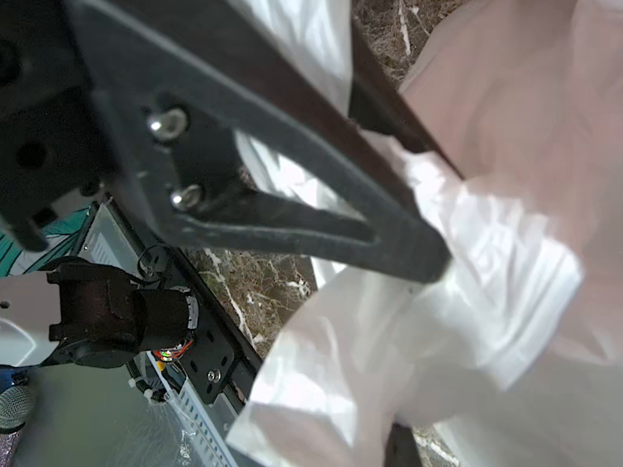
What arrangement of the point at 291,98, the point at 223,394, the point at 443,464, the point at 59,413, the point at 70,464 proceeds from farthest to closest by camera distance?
the point at 59,413 > the point at 70,464 > the point at 223,394 > the point at 443,464 > the point at 291,98

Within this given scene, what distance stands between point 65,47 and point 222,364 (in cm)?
41.4

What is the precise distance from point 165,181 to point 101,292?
0.367 metres

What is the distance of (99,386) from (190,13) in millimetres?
647

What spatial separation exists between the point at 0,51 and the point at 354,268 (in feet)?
0.252

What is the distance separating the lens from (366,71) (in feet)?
0.279

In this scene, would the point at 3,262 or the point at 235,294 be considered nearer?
the point at 235,294

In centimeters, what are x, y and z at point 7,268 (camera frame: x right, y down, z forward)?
(-45.8, 4.7, 71.2)

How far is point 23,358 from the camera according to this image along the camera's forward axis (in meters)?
0.382

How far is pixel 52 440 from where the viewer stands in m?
0.688

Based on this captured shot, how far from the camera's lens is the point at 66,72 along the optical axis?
8.4 cm

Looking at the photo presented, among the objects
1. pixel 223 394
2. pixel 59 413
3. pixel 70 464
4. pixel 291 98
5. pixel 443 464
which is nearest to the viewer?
pixel 291 98

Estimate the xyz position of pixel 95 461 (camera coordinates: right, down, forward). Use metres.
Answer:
(-0.276, 0.278, 0.605)

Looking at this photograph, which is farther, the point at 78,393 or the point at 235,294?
the point at 78,393

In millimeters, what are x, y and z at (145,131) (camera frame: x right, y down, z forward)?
(-35, -21, 93)

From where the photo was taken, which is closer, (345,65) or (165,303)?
(345,65)

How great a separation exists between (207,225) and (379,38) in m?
0.347

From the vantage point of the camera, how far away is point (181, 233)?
0.113 meters

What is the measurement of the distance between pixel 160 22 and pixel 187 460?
0.500m

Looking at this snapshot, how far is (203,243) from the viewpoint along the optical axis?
0.372ft

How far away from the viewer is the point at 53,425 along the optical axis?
2.267 ft

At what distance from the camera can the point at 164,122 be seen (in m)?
0.091

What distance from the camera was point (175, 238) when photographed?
0.115m
